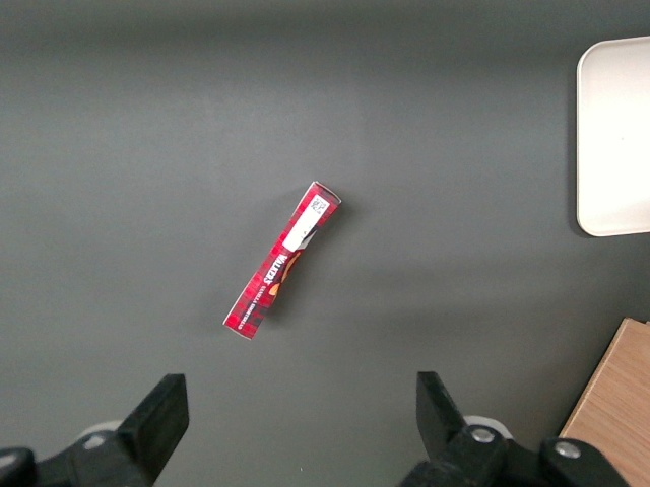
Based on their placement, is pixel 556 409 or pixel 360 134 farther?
pixel 556 409

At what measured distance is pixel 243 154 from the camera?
54.2cm

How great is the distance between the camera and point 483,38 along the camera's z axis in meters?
0.517

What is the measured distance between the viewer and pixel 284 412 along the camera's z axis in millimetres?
607

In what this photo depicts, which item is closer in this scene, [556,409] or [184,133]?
[184,133]

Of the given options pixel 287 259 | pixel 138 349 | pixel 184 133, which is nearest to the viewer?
pixel 287 259

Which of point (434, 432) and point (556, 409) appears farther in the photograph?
point (556, 409)

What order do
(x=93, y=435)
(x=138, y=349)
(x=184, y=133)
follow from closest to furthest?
(x=93, y=435)
(x=184, y=133)
(x=138, y=349)

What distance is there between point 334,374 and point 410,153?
1.128 feet

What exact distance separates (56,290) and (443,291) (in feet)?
1.856

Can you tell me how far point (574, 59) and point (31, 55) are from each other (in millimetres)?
721

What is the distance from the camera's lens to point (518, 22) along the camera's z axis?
0.514 meters

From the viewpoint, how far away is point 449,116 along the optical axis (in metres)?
0.534

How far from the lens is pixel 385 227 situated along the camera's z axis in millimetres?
558

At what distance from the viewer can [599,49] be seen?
1.706ft

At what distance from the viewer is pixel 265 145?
1.773 ft

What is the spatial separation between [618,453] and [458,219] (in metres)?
0.381

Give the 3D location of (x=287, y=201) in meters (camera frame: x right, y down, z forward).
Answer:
(-0.056, -0.066, 0.551)

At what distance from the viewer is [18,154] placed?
1.779 feet

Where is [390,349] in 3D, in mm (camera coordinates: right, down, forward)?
(94, 152, 593)

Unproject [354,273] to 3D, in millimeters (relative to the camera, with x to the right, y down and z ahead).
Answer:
(39, 36, 570)

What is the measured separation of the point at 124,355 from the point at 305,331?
0.904 feet

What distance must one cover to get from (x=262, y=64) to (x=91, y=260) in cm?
36.7
